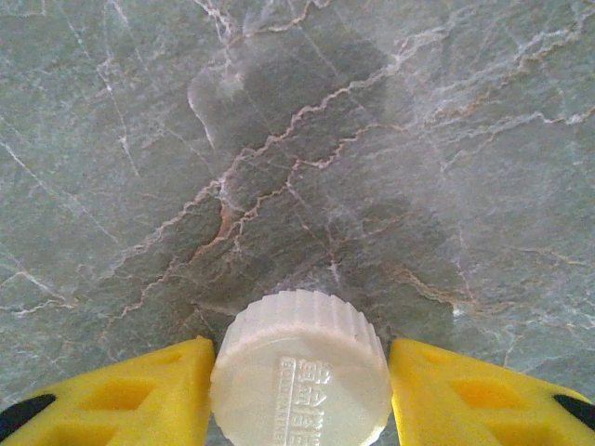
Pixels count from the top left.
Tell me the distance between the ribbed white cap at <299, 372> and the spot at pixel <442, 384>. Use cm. 2.9 centimeters.
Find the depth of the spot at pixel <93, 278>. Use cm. 8.9 centimeters.
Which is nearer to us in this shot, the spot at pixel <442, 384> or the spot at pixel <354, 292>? The spot at pixel <442, 384>.
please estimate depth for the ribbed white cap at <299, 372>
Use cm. 7.8 centimeters.
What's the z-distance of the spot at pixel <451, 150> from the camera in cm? 7.7 centimeters.
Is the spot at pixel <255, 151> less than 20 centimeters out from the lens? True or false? True.
